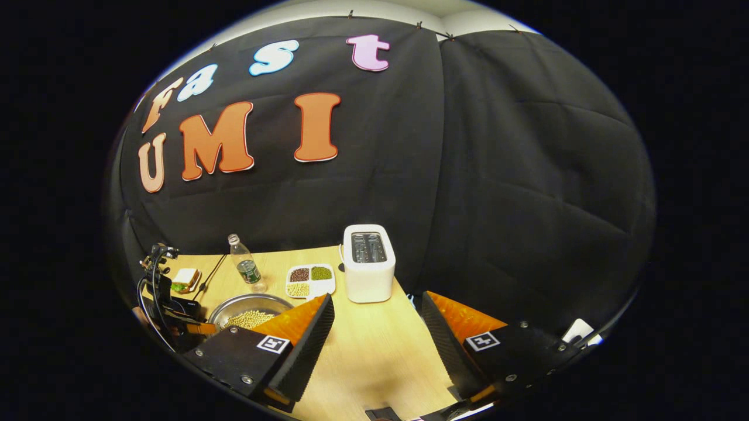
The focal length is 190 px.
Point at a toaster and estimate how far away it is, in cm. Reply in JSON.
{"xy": [368, 263], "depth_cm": 40.9}
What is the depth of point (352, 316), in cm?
41.7
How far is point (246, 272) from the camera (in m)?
0.400
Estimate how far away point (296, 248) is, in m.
0.788
